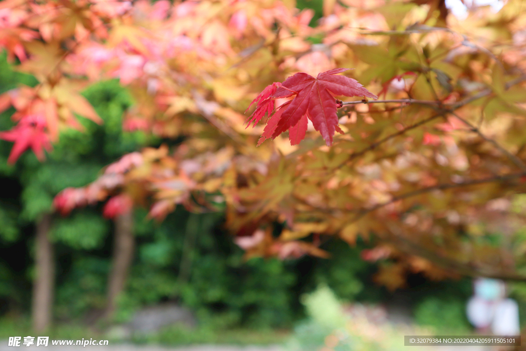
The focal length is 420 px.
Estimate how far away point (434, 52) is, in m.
0.307
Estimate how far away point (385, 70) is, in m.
0.301
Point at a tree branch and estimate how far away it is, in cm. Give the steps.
Location: (393, 101)
Endpoints: (341, 103), (441, 102)
Apparent size = sqrt((441 - 341)^2 + (103 - 102)^2) = 100 px
Physical size: about 6.5 cm
Depth = focal length * physical size / apparent size = 420 * 6.5 / 100 = 27.3 cm
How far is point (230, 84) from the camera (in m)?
0.396
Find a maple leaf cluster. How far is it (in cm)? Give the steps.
Location: (306, 104)
Endpoints: (248, 123), (363, 86)
Apparent size = sqrt((363 - 248)^2 + (123 - 86)^2) = 121 px
Physical size: about 7.3 cm
Depth = focal length * physical size / apparent size = 420 * 7.3 / 121 = 25.3 cm
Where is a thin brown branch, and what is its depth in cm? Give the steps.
Location: (393, 135)
Endpoints: (349, 158), (445, 111)
Apparent size = sqrt((445 - 349)^2 + (158 - 111)^2) = 107 px
Physical size: about 7.7 cm
Depth = focal length * physical size / apparent size = 420 * 7.7 / 107 = 30.2 cm
